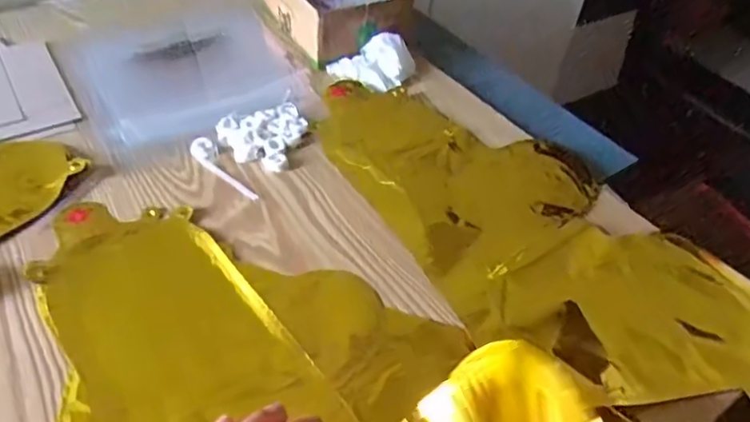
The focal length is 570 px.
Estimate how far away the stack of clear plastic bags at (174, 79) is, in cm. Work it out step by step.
Endpoints: (89, 113), (296, 67)
Physical size ~ 23.6 cm
Size in pixels = sqrt((296 - 89)**2 + (113 - 67)**2) = 212 px
Depth = focal length * physical size / size in pixels = 570 * 23.6 / 212 = 63.5 cm
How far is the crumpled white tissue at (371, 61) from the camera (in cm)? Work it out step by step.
Endpoints: (334, 78), (401, 37)
Physical size ~ 8.9 cm
Size in pixels = sqrt((401 - 334)**2 + (78 - 37)**2) = 79 px
Depth = focal length * physical size / size in pixels = 570 * 8.9 / 79 = 64.2 cm
